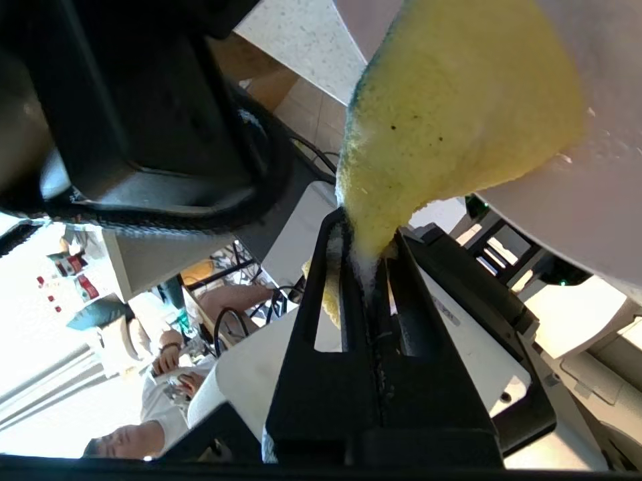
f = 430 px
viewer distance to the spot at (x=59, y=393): 11.4 feet.
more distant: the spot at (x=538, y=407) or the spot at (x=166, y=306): The spot at (x=166, y=306).
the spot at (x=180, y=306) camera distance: 6.6 feet.
